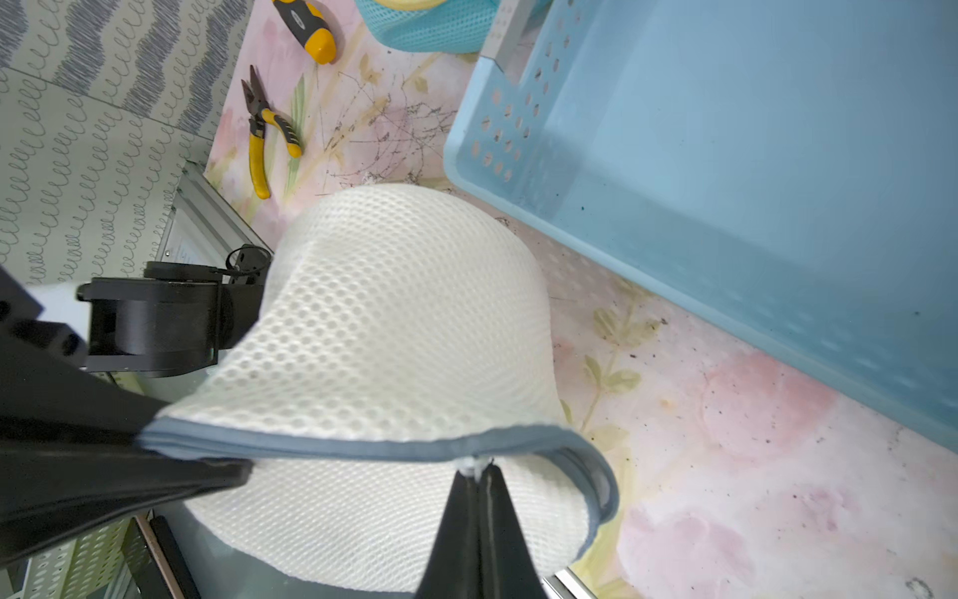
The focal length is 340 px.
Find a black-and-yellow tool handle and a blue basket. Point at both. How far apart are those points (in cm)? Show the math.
Black-and-yellow tool handle: at (257, 128), depth ≈ 40.8 cm
Blue basket: at (726, 144), depth ≈ 20.2 cm
Difference across the image ≈ 43.0 cm
Depth difference = 40.8 - 20.2 = 20.6 cm
Distance = sqrt(difference across the image^2 + depth difference^2) = sqrt(43.0^2 + 20.6^2) = 47.7 cm
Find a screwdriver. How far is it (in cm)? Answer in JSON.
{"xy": [304, 28], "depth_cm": 35.4}
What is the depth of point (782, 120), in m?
0.19
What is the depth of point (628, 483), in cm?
22.8
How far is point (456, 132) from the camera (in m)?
0.19
